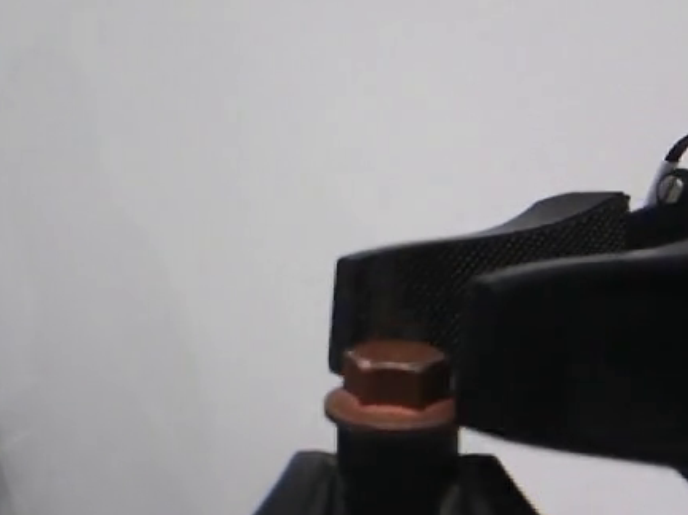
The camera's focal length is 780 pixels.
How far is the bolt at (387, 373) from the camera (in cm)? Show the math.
Real span: about 1.5 cm
Endpoints: (344, 370), (450, 379)
Span in pixels = sqrt((450 - 344)^2 + (379 - 370)^2) = 106 px
Distance = focal length * real span / span in pixels = 780 * 1.5 / 106 = 11.0 cm
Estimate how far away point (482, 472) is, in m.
0.108
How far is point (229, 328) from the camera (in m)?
0.809
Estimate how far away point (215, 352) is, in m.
0.825
